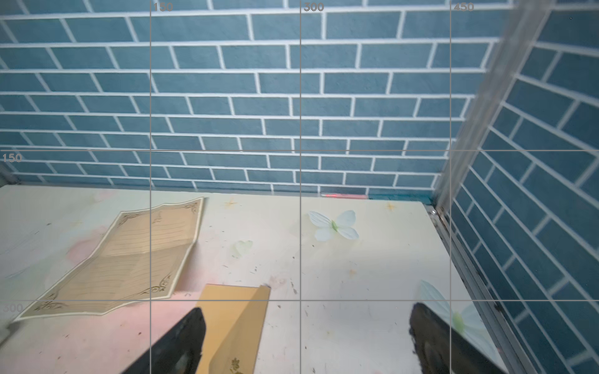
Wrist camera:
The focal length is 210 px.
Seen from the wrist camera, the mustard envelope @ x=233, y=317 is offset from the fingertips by 10 cm left.
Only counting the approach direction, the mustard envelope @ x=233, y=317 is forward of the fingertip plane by 14 cm.
